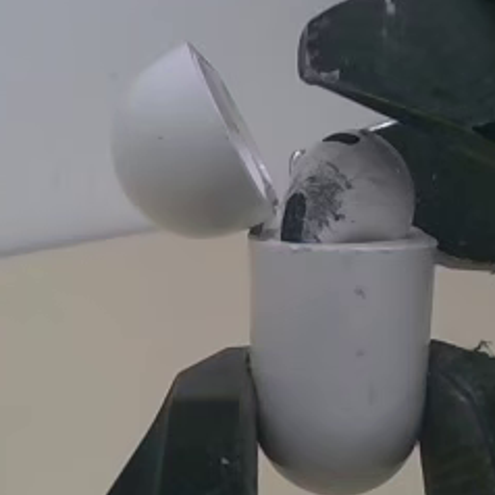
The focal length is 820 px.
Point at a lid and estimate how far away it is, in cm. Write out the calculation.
Location: (192, 171)
Edge pixels: (140, 74), (225, 231)
Apparent size = √((225 - 140)² + (231 - 74)²) = 179 px
Physical size ≈ 1.9 cm
Distance = focal length × physical size / apparent size = 820 × 1.9 / 179 = 8.7 cm
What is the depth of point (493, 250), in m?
0.114
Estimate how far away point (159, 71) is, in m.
0.084
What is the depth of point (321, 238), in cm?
8.3
